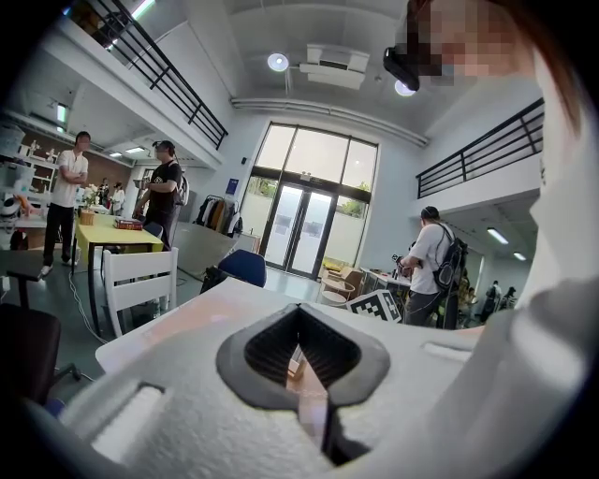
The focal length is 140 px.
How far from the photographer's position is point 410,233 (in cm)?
330.5

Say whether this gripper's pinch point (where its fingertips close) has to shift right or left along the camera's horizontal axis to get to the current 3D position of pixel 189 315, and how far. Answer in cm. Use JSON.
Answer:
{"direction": "left", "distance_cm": 36.0}

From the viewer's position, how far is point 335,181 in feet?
12.437

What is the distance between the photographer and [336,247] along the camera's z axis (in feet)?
12.472

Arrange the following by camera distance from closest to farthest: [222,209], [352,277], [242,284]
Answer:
1. [242,284]
2. [352,277]
3. [222,209]

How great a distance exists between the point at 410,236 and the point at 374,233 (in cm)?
110.5

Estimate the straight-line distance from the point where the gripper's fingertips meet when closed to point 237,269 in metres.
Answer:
1.195

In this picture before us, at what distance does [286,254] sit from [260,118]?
14.373 ft

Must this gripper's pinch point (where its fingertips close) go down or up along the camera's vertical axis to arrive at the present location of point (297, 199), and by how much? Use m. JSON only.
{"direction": "up", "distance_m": 1.075}

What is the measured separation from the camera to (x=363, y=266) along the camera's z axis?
340.7cm

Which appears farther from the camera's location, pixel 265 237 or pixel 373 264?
pixel 265 237

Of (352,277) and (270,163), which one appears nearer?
(352,277)

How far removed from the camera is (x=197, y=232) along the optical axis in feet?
8.863

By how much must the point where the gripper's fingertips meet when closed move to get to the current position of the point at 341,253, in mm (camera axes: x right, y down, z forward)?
(1155, 425, 3673)

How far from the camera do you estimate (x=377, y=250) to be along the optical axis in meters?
3.390

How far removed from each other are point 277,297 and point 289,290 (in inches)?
89.75

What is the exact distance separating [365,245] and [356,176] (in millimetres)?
2012

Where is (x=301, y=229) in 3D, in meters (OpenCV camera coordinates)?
(0.080, -0.170, 3.898)

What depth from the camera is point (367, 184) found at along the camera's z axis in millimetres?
3726

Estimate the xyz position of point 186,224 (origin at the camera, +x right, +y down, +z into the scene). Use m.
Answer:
(-2.646, -0.276, 2.819)

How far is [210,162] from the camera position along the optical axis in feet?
10.840

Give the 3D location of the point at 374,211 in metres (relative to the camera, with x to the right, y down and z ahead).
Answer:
(1.992, -0.628, 3.424)

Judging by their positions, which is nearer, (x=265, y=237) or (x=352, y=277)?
(x=352, y=277)

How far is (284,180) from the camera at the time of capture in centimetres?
387.9

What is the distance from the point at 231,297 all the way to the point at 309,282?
10.917ft

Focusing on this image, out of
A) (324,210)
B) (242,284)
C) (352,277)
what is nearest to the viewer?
(242,284)

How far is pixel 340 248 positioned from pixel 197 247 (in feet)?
11.267
